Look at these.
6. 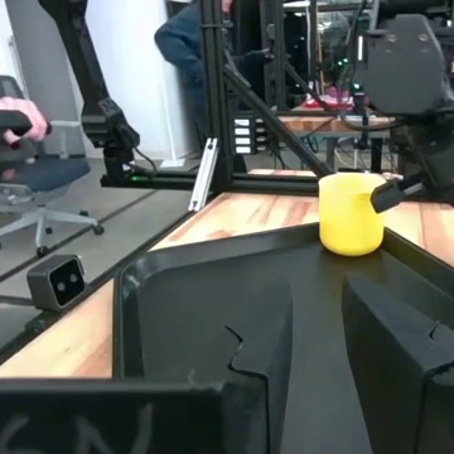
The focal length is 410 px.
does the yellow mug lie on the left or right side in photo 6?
right

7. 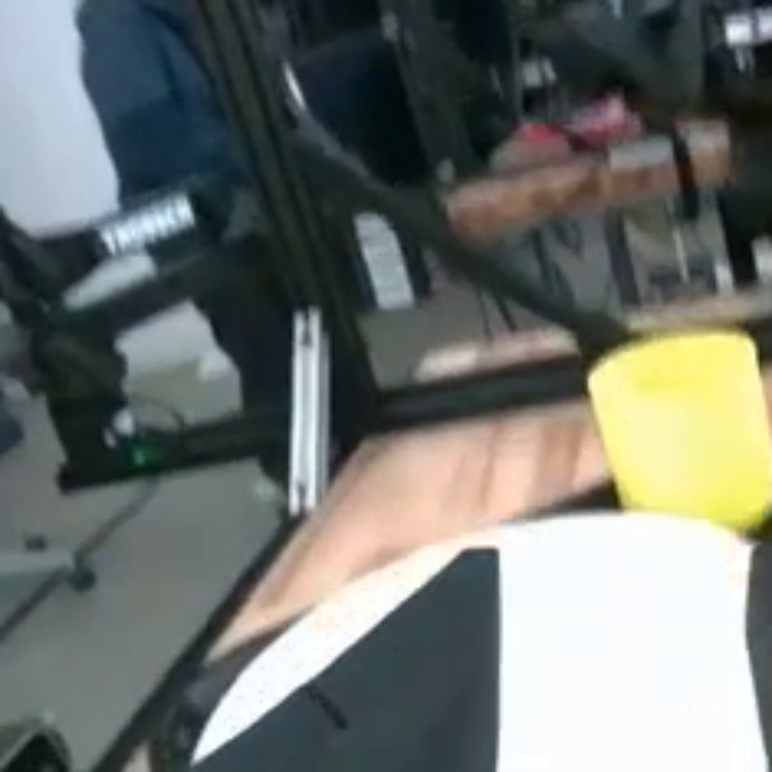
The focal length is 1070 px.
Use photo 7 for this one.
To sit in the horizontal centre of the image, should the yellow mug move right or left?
left

